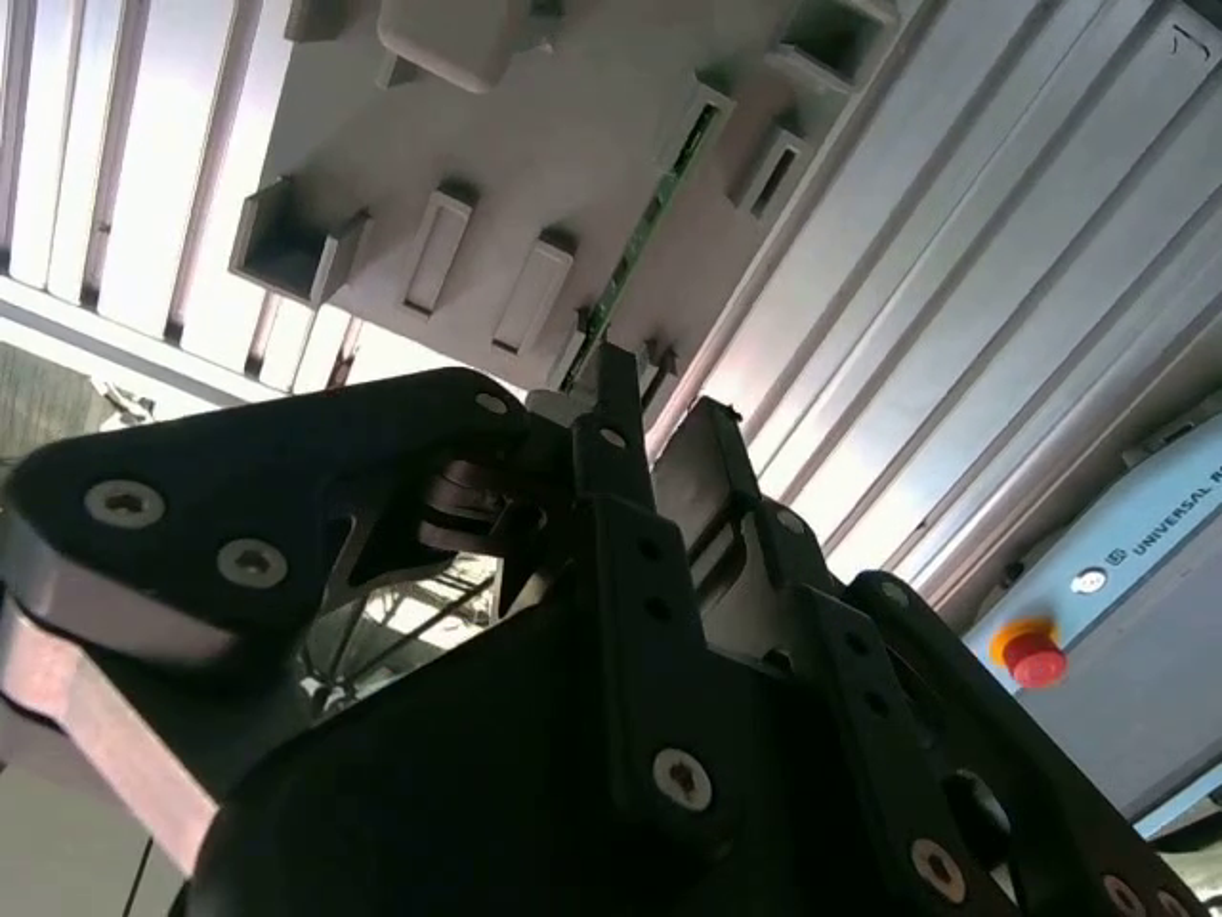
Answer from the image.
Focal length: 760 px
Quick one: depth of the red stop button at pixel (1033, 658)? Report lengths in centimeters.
38.9 centimeters
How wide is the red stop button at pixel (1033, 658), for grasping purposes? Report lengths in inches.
1.1 inches
